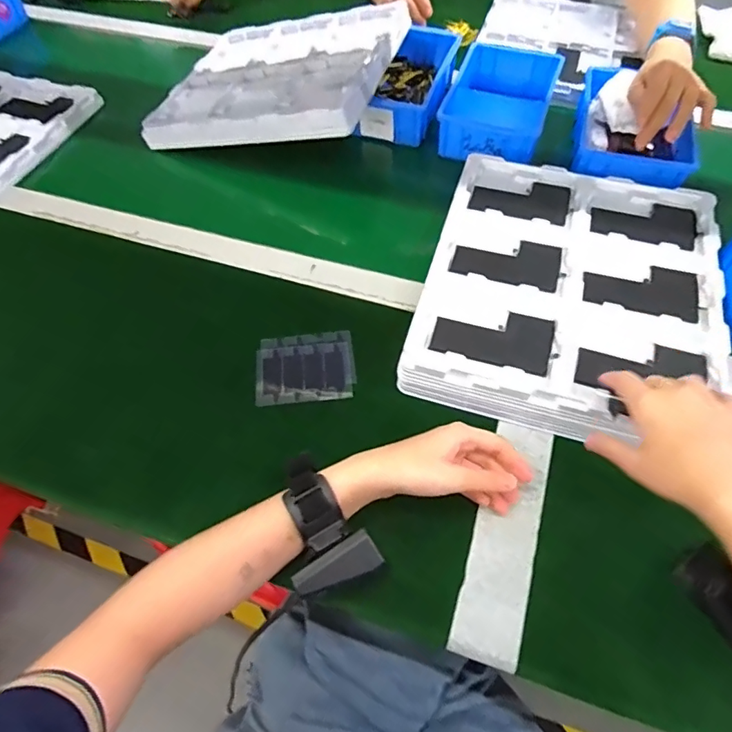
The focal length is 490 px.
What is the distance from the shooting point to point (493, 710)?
0.50m

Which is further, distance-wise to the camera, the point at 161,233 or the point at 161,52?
the point at 161,52

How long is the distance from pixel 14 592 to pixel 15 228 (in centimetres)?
88.5

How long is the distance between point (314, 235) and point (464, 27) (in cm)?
47.6

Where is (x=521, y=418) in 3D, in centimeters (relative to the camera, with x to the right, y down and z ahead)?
(13.8, 4.7, 43.8)

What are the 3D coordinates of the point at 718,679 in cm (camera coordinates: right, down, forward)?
(24.7, 22.0, 34.3)

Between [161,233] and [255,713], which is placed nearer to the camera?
[255,713]

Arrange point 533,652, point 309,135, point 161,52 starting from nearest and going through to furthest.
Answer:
point 533,652 → point 309,135 → point 161,52

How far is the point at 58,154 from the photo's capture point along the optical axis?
0.71m

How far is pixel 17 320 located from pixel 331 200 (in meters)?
0.44

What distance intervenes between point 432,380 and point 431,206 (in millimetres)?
352

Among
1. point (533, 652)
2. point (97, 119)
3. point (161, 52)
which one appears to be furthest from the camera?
point (161, 52)

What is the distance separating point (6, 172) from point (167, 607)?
0.65 metres

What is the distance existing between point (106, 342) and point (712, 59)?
38.50 inches

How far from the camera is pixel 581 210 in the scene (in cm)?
53.3

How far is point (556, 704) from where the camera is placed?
946 millimetres

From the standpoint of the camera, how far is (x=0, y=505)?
102.7 centimetres

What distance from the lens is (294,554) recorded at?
0.37m

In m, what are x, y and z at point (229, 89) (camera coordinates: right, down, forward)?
(-0.185, -0.377, 0.670)

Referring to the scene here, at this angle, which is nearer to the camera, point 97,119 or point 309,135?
point 309,135

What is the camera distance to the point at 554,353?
441 mm

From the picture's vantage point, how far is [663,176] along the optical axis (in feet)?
1.83

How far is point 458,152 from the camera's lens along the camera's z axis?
64.7cm
